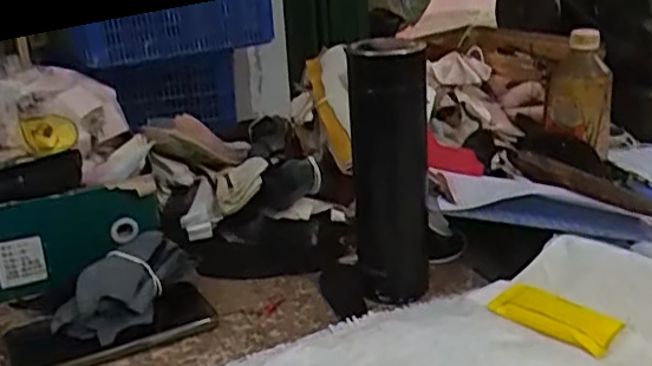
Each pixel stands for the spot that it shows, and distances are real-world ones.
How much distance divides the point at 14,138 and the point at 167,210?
174 millimetres

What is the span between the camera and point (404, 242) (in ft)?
2.050

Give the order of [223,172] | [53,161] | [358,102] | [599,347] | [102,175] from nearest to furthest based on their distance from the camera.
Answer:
[599,347] → [358,102] → [53,161] → [102,175] → [223,172]

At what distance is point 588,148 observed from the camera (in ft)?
2.690

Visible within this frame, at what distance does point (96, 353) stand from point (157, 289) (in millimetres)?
85

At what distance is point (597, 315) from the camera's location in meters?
0.562

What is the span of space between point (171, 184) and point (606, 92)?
515 mm

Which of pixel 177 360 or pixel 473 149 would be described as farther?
pixel 473 149

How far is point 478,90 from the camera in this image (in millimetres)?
921

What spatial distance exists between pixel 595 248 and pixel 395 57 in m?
0.256

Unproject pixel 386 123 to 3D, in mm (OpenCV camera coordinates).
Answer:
(53, -52, 600)

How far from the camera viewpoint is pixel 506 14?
3.728 feet

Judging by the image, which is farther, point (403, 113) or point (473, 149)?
point (473, 149)

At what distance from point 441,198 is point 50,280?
1.231 ft

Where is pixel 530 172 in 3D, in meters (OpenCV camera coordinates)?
(0.241, -0.012, 0.813)

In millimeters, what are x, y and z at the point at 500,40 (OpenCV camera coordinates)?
(274, -224, 1088)

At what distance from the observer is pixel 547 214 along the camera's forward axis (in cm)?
67.5

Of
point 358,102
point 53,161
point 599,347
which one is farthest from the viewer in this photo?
point 53,161

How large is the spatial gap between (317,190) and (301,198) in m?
0.028

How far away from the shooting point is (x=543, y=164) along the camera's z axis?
0.799m

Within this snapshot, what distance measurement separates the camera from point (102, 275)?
0.576 metres

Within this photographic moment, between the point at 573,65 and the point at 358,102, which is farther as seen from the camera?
the point at 573,65

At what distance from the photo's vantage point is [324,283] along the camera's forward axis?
0.673 m
